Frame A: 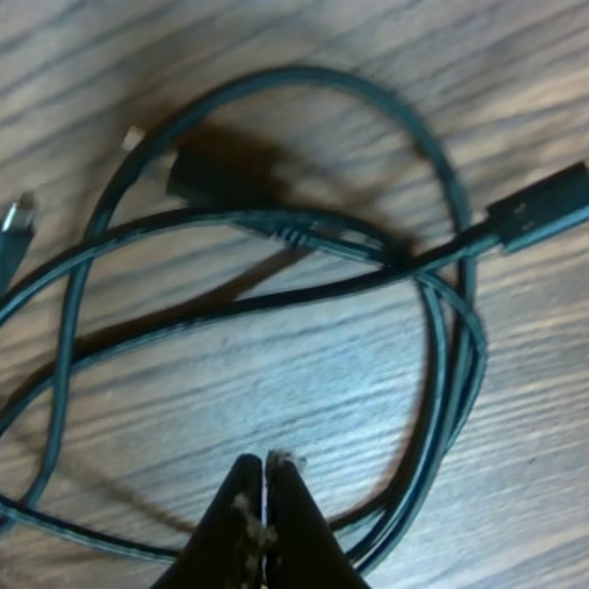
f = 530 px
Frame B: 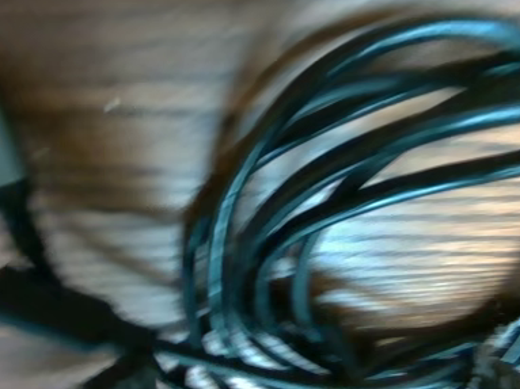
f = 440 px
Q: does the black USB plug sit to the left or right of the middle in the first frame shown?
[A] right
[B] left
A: A
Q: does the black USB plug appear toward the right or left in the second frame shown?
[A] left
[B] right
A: A
